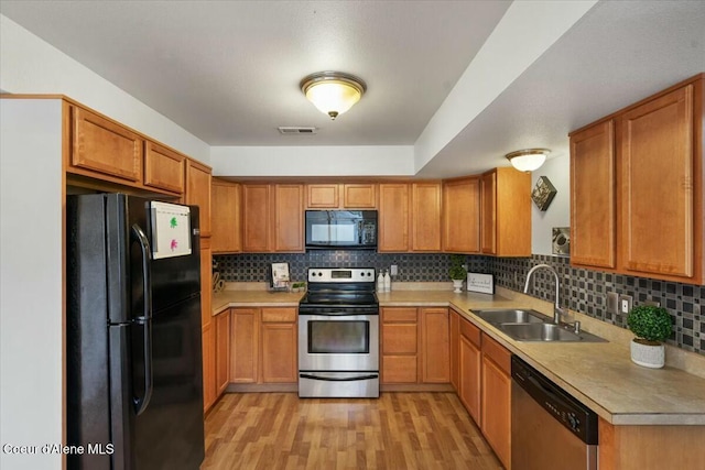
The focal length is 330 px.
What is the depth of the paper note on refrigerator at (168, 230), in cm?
175.5
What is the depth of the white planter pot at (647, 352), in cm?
158.0
